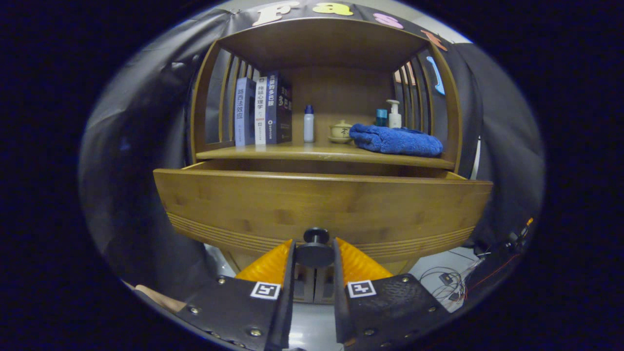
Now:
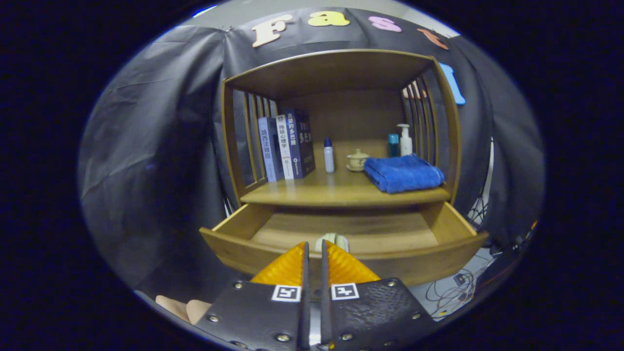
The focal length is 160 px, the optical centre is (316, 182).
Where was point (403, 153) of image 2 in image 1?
[392, 126]
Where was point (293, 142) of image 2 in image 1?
[271, 103]
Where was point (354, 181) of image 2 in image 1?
[337, 146]
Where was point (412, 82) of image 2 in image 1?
[406, 63]
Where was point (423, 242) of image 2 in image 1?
hidden
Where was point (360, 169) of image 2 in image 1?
[343, 139]
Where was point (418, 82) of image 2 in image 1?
[412, 63]
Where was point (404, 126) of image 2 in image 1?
[394, 103]
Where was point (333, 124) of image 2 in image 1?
[317, 96]
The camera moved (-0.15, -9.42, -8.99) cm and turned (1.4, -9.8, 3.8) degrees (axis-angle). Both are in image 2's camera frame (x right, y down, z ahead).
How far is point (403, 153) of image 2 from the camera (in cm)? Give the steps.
Same point in image 1: (392, 126)
Lens distortion: too large to triangulate
Estimated depth ≈ 51.2 cm
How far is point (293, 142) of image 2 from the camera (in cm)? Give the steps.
Same point in image 1: (271, 103)
Lens distortion: too large to triangulate
Estimated depth ≈ 52.3 cm
